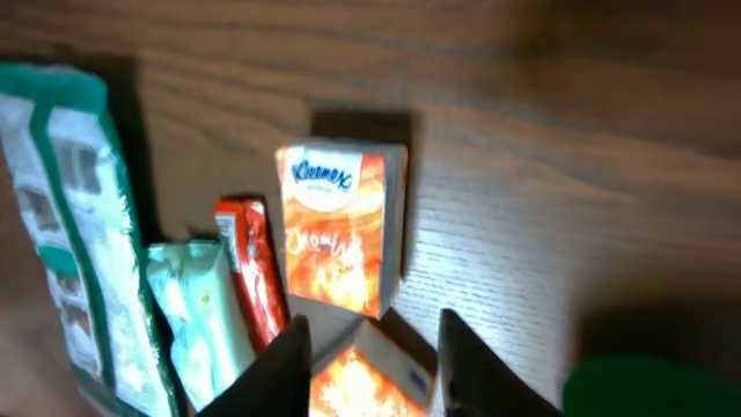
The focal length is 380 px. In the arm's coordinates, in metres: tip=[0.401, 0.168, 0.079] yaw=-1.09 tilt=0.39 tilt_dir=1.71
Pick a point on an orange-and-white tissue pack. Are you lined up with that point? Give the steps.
Orange-and-white tissue pack: at (343, 183)
Where the gripper would land: (436, 229)
Error right in the picture ≈ -0.033 m
Error up in the picture ≈ 0.025 m
Picture right, in the arm's axes = (cos(yaw), sin(yaw)) = (cos(-1.09), sin(-1.09)) = (0.462, -0.887)
Picture up, in the arm's axes = (-sin(yaw), cos(yaw)) = (0.887, 0.462)
Move = error right * picture right + error up * picture up = -0.033 * (0.462, -0.887) + 0.025 * (0.887, 0.462) = (0.007, 0.041) m
New position = tip + move = (0.401, 0.168) + (0.007, 0.041) = (0.408, 0.209) m
Length of the move = sqrt(0.007^2 + 0.041^2) = 0.042 m
Lined up (within 0.02 m)? 0.042 >= 0.02, so no
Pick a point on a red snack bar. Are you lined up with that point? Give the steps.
Red snack bar: at (240, 213)
Where the gripper would land: (436, 229)
Error right in the picture ≈ -0.107 m
Error up in the picture ≈ -0.004 m
Picture right, in the arm's axes = (cos(yaw), sin(yaw)) = (cos(-1.09), sin(-1.09)) = (0.462, -0.887)
Picture up, in the arm's axes = (-sin(yaw), cos(yaw)) = (0.887, 0.462)
Move = error right * picture right + error up * picture up = -0.107 * (0.462, -0.887) + (-0.004) * (0.887, 0.462) = (-0.053, 0.093) m
New position = tip + move = (0.401, 0.168) + (-0.053, 0.093) = (0.348, 0.261) m
Length of the move = sqrt((-0.053)^2 + 0.093^2) = 0.107 m
Lined up (within 0.02 m)? 0.107 >= 0.02, so no
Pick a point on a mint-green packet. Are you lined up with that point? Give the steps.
Mint-green packet: at (58, 132)
Where the gripper would land: (436, 229)
Error right in the picture ≈ -0.217 m
Error up in the picture ≈ 0.039 m
Picture right, in the arm's axes = (cos(yaw), sin(yaw)) = (cos(-1.09), sin(-1.09)) = (0.462, -0.887)
Picture up, in the arm's axes = (-sin(yaw), cos(yaw)) = (0.887, 0.462)
Move = error right * picture right + error up * picture up = -0.217 * (0.462, -0.887) + 0.039 * (0.887, 0.462) = (-0.066, 0.210) m
New position = tip + move = (0.401, 0.168) + (-0.066, 0.210) = (0.335, 0.378) m
Length of the move = sqrt((-0.066)^2 + 0.210^2) = 0.220 m
Lined up (within 0.02 m)? 0.220 >= 0.02, so no
